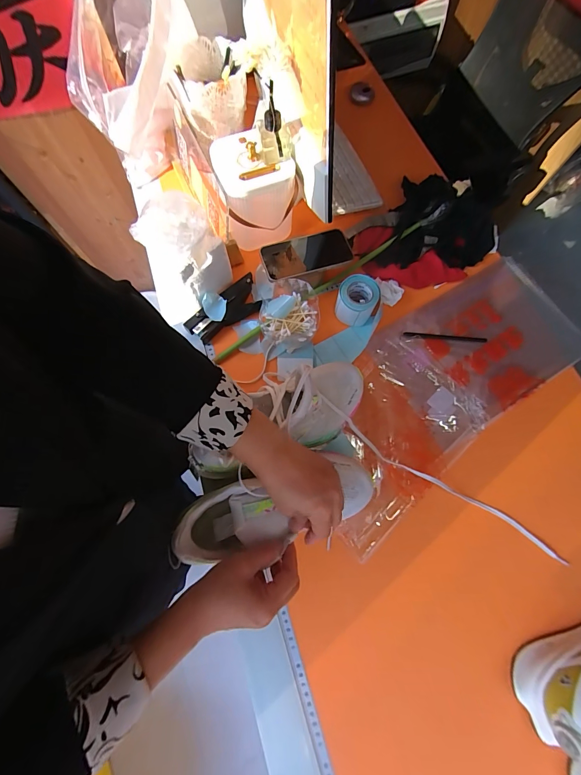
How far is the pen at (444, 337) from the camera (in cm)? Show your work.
Edges: (402, 334), (487, 341)
True size across the line of sight ≈ 15.0 cm
Size in the image = √((487 − 402)² + (341 − 334)²) = 85 px
Focal length ≈ 340 px
Distance from the camera = focal length × true size ÷ size in the image = 340 × 15.0 ÷ 85 = 60.0 cm
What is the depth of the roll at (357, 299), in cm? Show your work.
Edges: (357, 273), (357, 326)
True size across the line of sight ≈ 9.2 cm
Size in the image = 326 − 273 = 53 px
Distance from the camera = focal length × true size ÷ size in the image = 340 × 9.2 ÷ 53 = 59.0 cm
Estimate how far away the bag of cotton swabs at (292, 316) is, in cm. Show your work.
Edges: (290, 279), (290, 352)
True size across the line of sight ≈ 12.3 cm
Size in the image = 352 − 279 = 73 px
Distance from the camera = focal length × true size ÷ size in the image = 340 × 12.3 ÷ 73 = 57.3 cm
